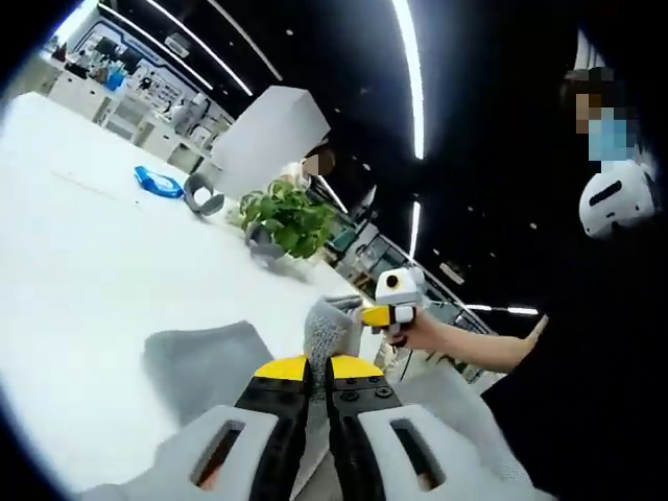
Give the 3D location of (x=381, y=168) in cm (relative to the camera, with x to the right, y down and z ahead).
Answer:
(104.9, -164.0, 393.2)

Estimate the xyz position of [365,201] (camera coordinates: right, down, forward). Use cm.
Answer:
(39.8, -53.2, 219.2)

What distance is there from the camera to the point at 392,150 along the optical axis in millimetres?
3256

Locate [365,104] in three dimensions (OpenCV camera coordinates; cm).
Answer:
(57.6, -219.7, 268.4)

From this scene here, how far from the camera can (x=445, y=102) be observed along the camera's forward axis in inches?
68.58

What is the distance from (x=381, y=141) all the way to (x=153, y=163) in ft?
11.191

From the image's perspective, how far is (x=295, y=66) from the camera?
2.584 metres

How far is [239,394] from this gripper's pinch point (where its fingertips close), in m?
0.172

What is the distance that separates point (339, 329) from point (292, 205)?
698 mm

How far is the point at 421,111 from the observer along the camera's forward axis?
5.598 ft

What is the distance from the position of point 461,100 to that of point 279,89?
3136mm

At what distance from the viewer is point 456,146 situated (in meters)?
2.207

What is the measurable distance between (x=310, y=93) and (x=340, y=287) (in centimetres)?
341.0

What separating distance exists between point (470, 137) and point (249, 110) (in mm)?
3583

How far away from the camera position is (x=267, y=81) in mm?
3395

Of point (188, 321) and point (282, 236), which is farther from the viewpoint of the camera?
point (282, 236)

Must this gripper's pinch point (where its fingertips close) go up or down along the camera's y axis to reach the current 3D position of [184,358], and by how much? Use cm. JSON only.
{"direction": "down", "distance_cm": 6.7}

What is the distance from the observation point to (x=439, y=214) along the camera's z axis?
12.586ft

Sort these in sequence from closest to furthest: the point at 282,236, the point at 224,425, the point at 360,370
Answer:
the point at 224,425
the point at 360,370
the point at 282,236

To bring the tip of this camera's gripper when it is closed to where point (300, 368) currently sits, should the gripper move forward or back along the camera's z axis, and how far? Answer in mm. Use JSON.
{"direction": "back", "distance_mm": 31}

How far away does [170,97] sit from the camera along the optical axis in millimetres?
3441

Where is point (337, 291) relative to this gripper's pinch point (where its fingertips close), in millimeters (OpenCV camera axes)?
(62, 154, 1069)

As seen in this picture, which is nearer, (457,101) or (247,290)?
(247,290)

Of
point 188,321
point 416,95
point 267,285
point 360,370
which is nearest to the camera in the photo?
point 360,370

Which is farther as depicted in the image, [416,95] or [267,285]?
[416,95]

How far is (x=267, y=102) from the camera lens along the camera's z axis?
3.130 metres

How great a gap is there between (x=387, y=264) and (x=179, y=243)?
6.203 m
